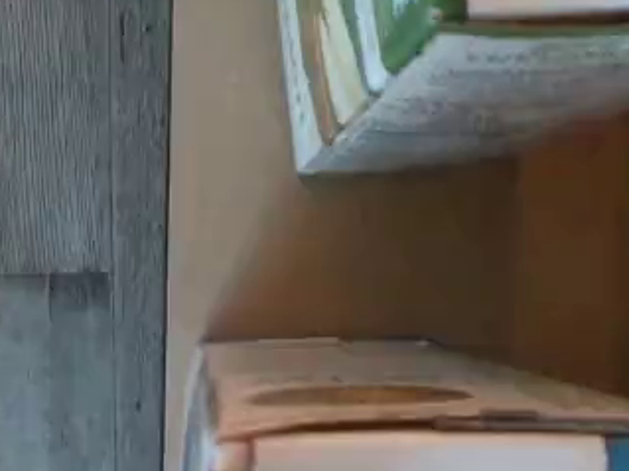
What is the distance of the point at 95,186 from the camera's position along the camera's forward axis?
0.420 meters

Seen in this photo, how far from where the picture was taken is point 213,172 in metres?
0.344

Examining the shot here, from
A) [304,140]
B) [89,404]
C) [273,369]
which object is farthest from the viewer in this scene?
[89,404]

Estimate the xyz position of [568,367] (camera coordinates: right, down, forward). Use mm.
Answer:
(72, 38, 345)

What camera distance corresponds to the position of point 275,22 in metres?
0.346

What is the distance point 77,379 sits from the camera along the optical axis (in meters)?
0.416

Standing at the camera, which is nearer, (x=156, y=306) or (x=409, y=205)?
(x=409, y=205)

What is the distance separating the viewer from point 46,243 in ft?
1.371

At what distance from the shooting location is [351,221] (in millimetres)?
344

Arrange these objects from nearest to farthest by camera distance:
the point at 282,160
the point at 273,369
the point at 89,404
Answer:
the point at 273,369
the point at 282,160
the point at 89,404

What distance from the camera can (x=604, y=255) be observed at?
349 mm

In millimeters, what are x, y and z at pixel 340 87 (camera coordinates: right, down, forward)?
(5, -28, 222)

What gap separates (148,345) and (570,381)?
15.1cm

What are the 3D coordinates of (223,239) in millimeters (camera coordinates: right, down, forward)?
(-26, 1, 343)

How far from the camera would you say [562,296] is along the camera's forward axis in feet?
1.137

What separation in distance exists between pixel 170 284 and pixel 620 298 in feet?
0.425

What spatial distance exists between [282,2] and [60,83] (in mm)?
141

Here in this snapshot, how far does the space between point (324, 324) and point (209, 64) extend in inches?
3.26

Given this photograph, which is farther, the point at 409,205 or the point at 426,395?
the point at 409,205

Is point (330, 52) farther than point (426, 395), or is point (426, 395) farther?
point (330, 52)

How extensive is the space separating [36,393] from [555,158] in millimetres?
196

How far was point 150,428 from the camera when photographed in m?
0.417
